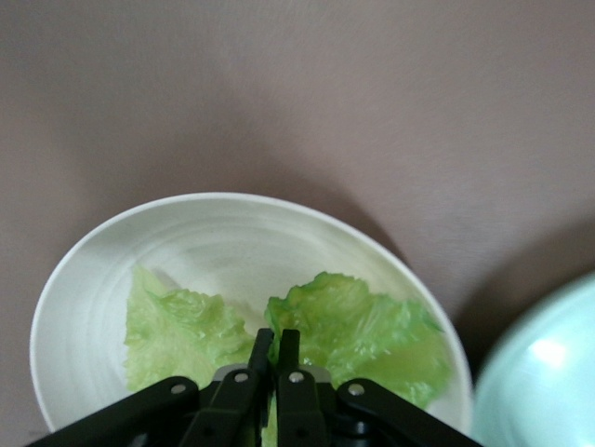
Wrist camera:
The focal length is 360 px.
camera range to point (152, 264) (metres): 0.19
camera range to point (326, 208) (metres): 0.18
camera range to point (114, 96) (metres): 0.17
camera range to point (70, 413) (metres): 0.20
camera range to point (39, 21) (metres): 0.17
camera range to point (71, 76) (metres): 0.17
